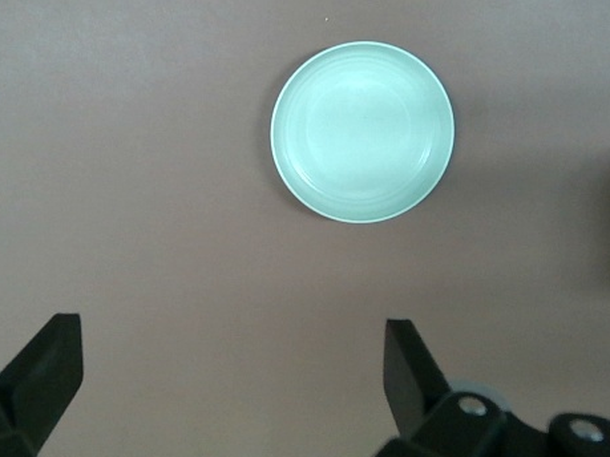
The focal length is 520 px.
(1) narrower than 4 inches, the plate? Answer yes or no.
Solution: No.
